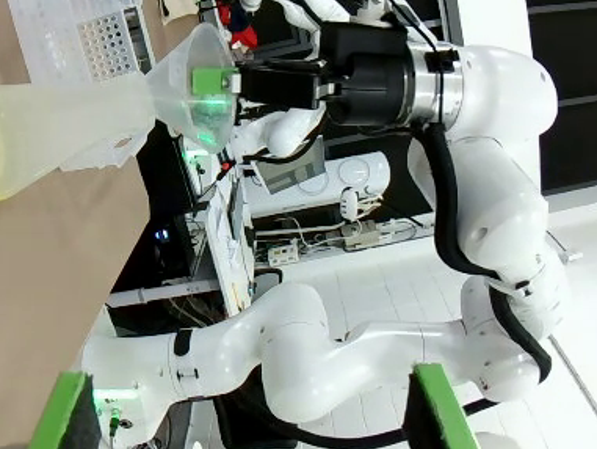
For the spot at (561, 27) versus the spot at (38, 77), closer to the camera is the spot at (38, 77).
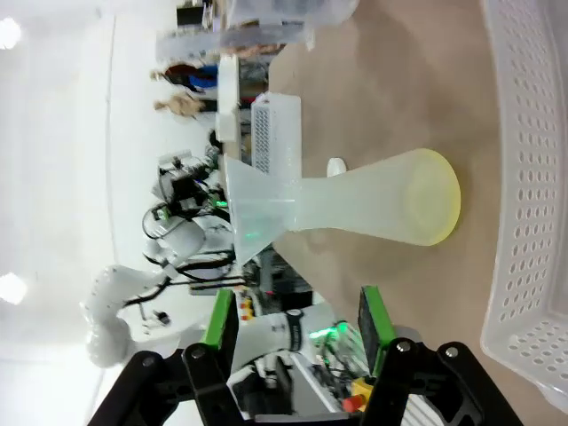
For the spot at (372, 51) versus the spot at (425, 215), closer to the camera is the spot at (425, 215).
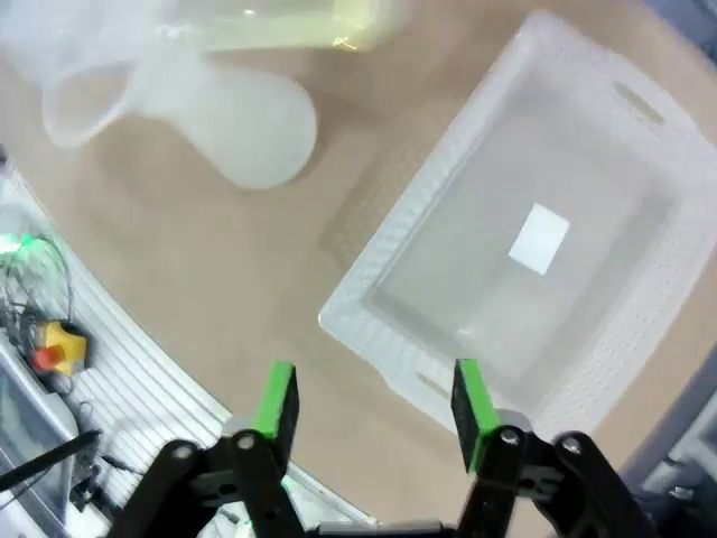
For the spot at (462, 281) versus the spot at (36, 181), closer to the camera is the spot at (462, 281).
